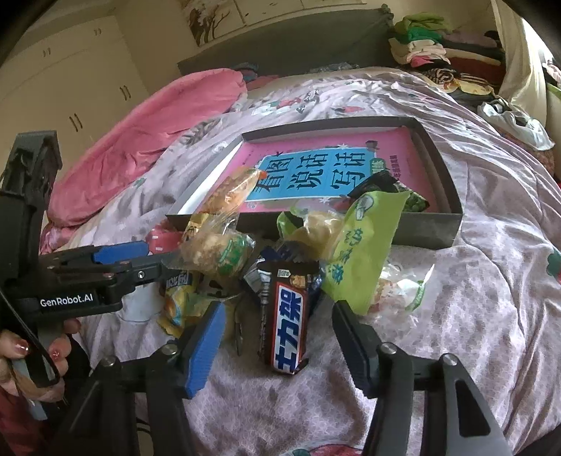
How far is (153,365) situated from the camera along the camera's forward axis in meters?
0.058

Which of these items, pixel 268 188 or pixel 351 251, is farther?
pixel 268 188

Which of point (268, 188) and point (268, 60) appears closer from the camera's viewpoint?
point (268, 188)

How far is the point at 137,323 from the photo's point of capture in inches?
7.04

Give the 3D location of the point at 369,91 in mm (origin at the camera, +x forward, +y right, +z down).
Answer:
(572, 280, -441)

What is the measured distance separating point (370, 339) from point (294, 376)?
0.224 feet

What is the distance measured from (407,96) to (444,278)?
580mm

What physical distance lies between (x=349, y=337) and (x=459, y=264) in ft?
0.391

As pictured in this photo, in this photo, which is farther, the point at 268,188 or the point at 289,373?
the point at 268,188

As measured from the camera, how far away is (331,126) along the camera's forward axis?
0.327 m

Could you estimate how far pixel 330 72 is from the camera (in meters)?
1.346

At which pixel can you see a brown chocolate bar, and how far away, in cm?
[288,320], 12.5 cm

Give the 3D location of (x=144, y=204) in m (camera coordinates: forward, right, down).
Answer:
(0.368, -0.260, -0.049)

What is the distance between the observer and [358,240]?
0.124m

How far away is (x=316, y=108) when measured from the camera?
1.555 feet

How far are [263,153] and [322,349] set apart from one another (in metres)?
0.304

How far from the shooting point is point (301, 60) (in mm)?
1579

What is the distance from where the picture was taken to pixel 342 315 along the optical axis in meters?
0.097
